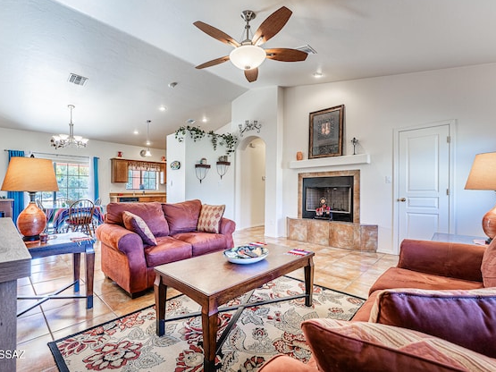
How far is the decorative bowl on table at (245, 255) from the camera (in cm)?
210.0
